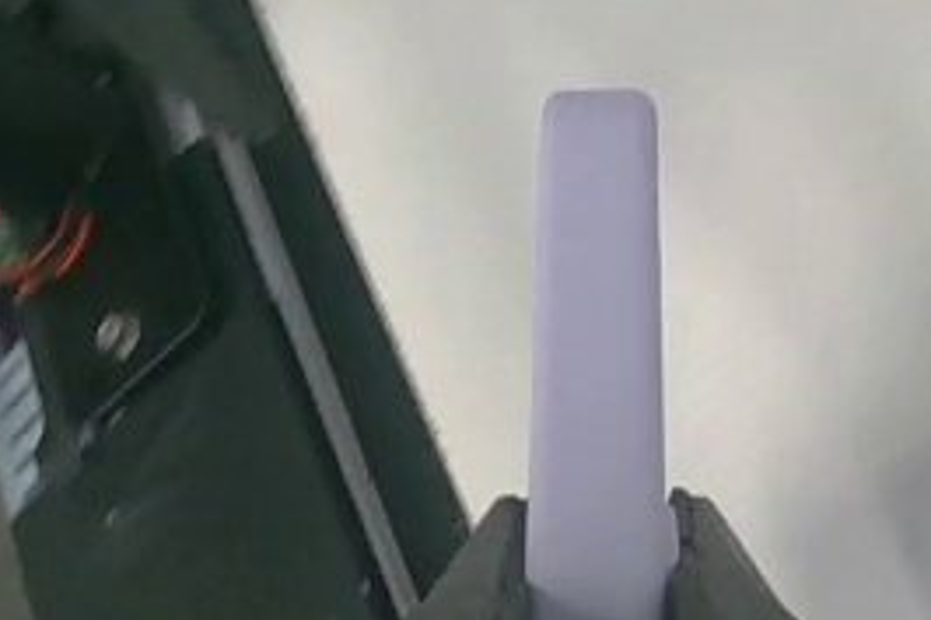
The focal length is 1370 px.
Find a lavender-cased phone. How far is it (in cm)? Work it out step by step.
Position in the image: (600, 260)
Edges: (526, 525), (677, 525)
Apparent size = 677 - 526 = 151 px
True size ≈ 1.3 cm
Distance from the camera = focal length * true size / apparent size = 1370 * 1.3 / 151 = 11.8 cm
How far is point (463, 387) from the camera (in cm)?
36.9
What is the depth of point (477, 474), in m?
0.36
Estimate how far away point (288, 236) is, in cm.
41.8
